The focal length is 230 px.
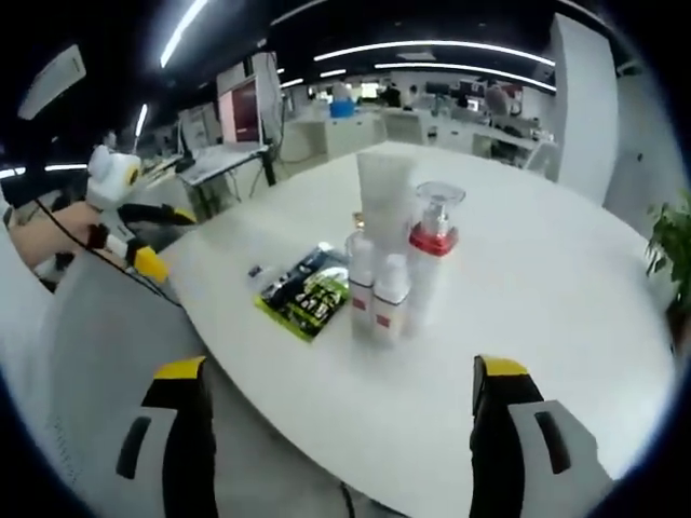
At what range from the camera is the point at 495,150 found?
237.4 cm

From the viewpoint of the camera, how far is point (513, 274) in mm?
299

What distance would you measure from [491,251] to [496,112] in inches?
164.79

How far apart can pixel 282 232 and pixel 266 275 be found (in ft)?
0.43

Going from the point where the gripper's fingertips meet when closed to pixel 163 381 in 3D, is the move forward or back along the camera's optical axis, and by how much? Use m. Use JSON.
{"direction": "back", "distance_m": 0.063}

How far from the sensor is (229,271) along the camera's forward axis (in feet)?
1.24

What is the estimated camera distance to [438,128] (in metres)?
1.93

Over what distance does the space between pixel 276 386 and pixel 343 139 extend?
9.642 feet

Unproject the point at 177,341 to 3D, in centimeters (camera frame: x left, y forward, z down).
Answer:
(24.9, 26.5, 12.3)

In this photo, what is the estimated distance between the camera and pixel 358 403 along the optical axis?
196 millimetres

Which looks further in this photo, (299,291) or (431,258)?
(299,291)

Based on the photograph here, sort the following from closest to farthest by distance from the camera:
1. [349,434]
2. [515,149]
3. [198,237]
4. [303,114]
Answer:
[349,434] < [198,237] < [515,149] < [303,114]

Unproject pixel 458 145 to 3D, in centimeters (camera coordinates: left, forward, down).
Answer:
(-117.5, 188.4, -116.7)

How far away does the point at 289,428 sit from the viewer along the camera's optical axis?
17.6 centimetres

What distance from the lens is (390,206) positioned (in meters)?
0.20

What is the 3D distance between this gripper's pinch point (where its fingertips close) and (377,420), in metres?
0.11

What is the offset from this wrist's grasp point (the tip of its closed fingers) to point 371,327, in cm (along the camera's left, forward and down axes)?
(-2.1, 11.0, 1.7)

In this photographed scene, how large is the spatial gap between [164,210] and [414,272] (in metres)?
0.35

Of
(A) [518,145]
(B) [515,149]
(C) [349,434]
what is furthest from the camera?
(B) [515,149]

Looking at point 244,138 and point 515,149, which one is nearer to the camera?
point 244,138

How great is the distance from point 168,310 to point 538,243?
0.73 meters

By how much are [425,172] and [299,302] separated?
2.015ft

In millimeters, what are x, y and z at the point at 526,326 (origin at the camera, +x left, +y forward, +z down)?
(-248, 224, 89)

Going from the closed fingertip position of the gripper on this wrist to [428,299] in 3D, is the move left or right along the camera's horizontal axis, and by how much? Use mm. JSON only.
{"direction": "right", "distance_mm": 70}

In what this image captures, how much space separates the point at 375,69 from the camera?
3401 millimetres

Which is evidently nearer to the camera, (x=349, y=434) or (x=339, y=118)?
(x=349, y=434)

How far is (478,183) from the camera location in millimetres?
595
